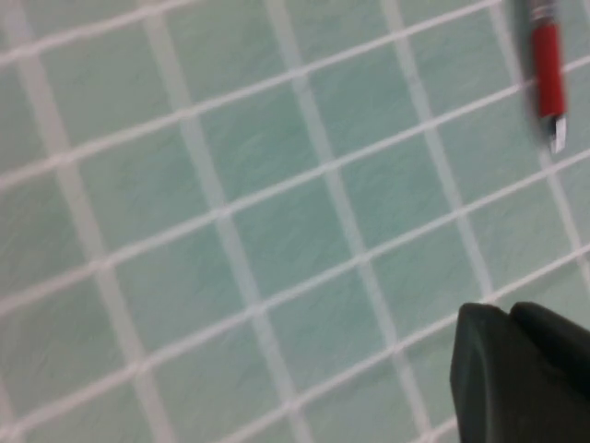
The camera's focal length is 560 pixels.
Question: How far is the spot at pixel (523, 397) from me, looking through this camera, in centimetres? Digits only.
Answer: 8

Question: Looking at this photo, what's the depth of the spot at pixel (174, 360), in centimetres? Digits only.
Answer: 21

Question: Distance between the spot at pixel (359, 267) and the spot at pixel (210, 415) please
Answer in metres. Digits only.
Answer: 0.08

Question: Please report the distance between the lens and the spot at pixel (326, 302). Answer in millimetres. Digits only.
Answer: 226

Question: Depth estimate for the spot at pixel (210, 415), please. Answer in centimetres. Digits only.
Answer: 21

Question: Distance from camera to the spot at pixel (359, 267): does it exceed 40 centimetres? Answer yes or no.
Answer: No.

